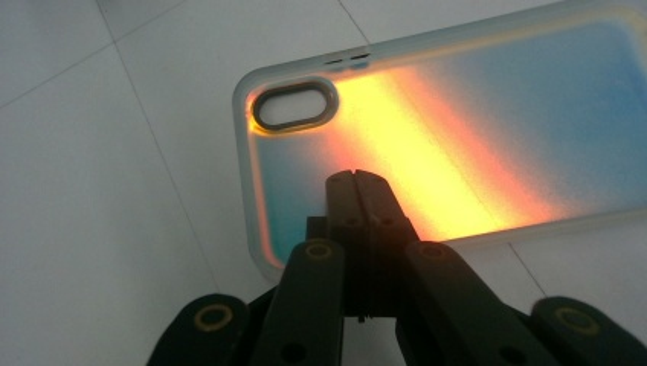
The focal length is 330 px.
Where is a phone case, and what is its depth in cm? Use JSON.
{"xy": [489, 110], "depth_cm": 11.5}
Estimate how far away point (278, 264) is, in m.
0.114
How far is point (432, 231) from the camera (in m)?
0.109
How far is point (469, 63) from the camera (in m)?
0.119
